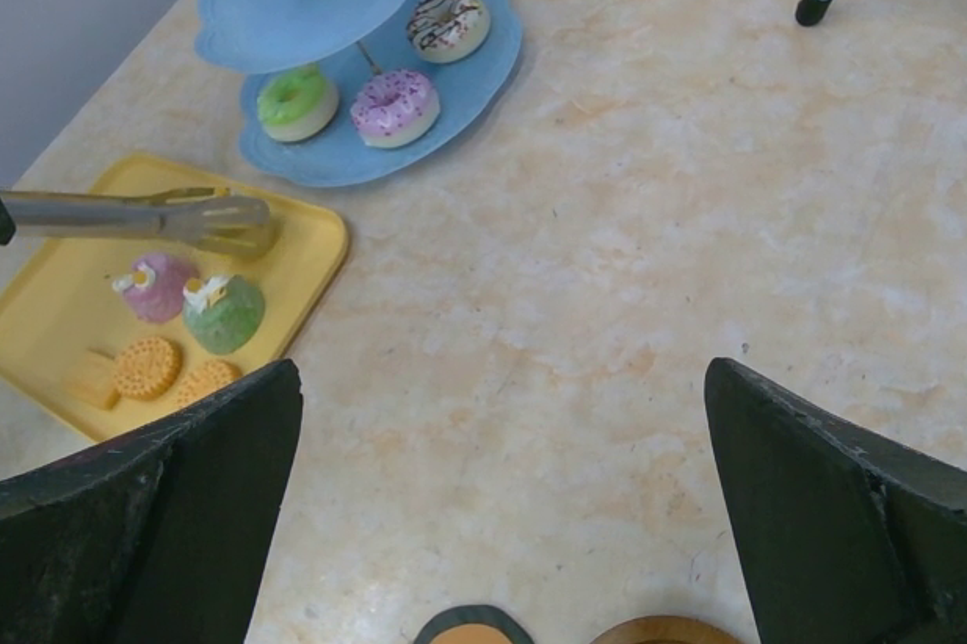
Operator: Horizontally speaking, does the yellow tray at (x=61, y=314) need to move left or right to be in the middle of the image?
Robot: Right
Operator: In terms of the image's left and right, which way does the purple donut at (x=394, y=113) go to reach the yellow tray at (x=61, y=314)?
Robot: Left
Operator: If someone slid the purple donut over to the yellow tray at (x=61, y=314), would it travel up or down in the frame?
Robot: Down
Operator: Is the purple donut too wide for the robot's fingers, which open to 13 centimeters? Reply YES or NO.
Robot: NO
